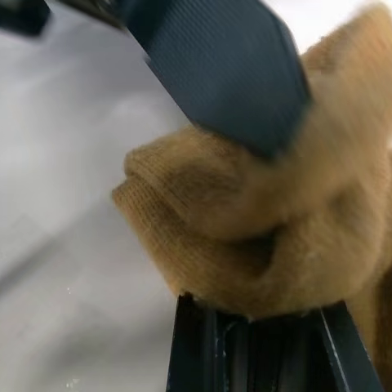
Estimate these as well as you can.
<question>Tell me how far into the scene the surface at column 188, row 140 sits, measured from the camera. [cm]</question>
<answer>about 7.8 cm</answer>
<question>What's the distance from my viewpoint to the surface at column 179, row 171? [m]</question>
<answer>about 0.073 m</answer>
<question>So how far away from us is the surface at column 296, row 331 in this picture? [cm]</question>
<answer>about 6.0 cm</answer>
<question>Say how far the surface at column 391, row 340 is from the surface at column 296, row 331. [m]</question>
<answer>about 0.030 m</answer>
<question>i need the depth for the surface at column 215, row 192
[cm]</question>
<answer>about 6.8 cm</answer>
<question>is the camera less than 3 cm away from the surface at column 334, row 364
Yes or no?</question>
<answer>no</answer>
